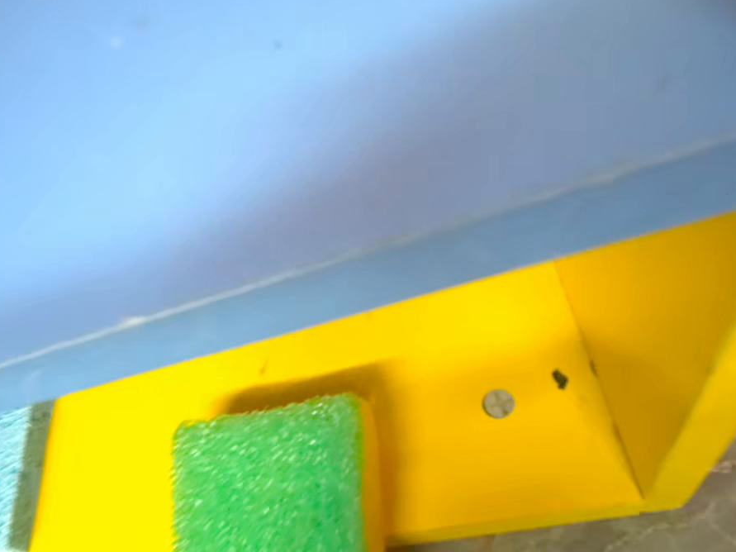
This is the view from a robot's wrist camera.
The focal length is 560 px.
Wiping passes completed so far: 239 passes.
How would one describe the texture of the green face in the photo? The green face has a rough, fibrous texture with pale, shiny flecks.
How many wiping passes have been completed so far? A total of 239 passes have been completed so far.
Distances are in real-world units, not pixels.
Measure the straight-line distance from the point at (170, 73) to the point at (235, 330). 2.1 inches.
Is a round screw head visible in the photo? Yes, one is visible.
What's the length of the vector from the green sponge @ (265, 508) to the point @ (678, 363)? 4.5 inches.
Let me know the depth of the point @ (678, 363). 4.8 inches.
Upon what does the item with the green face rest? On the yellow surface.
